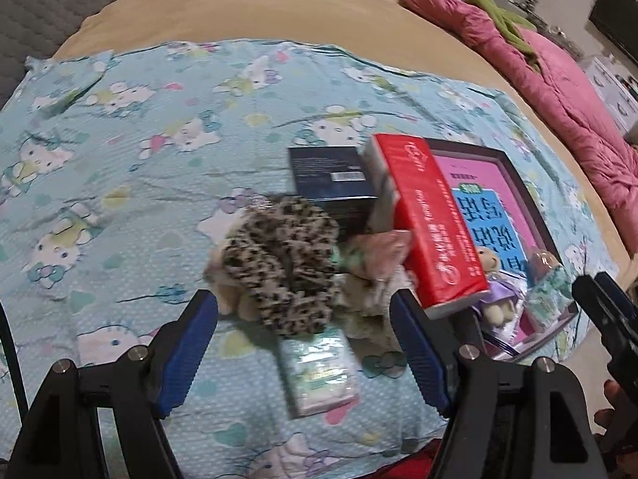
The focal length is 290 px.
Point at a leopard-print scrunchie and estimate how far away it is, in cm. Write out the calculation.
Position in the image: (281, 250)
Edges: (280, 198), (281, 335)
Size in pixels = sqrt((281 - 280)**2 + (335 - 198)**2) = 137 px
True size ~ 10.7 cm
Distance = focal length * true size / size in pixels = 290 * 10.7 / 137 = 22.6 cm
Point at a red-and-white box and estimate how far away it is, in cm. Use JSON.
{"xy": [415, 197], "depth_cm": 23.9}
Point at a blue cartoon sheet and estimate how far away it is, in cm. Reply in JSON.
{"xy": [92, 199], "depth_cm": 26.7}
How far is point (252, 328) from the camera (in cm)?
23.7
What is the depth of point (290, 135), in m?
0.381
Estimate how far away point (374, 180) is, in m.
0.269
